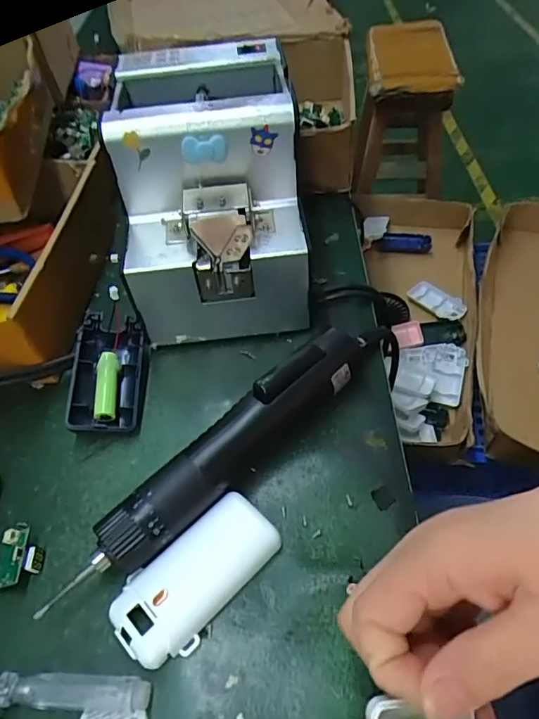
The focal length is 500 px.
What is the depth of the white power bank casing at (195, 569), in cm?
26.9
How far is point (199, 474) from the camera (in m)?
0.28
